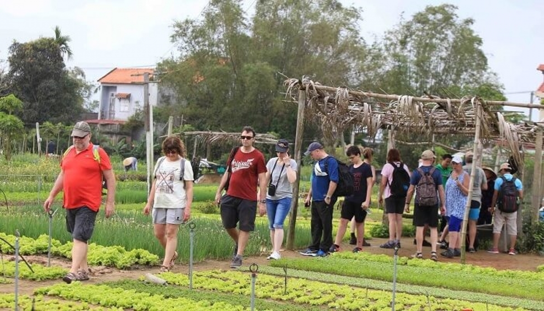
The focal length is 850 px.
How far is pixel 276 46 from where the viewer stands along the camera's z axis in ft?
160

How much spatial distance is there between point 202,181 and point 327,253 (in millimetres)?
24122

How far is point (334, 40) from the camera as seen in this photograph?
162 ft

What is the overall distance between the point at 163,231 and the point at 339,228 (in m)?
4.08

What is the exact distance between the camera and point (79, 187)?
9.63 metres

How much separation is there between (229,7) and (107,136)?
16484 mm

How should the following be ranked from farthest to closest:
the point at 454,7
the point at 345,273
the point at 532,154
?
the point at 454,7 > the point at 532,154 > the point at 345,273

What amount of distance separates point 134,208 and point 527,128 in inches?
372

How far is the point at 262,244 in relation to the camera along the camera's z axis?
13555 millimetres

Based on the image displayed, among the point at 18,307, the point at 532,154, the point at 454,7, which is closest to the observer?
the point at 18,307

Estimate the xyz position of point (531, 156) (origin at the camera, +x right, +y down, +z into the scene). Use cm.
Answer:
(689, 2, 2255)

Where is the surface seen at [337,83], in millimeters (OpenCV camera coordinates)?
(3458, -3767, 44500)

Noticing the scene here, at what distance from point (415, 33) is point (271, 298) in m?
42.2

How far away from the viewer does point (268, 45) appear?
4897 centimetres

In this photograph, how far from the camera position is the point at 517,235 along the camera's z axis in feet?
51.9

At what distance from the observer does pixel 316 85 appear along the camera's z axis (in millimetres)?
14484

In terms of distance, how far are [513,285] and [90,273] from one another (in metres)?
5.27

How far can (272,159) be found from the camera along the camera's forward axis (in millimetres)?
12969

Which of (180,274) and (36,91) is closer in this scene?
(180,274)

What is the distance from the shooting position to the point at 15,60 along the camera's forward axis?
5350cm

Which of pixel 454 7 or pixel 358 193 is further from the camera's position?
pixel 454 7

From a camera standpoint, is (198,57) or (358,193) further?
(198,57)

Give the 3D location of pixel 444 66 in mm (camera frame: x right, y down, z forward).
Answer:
(9951, -5099, 48844)
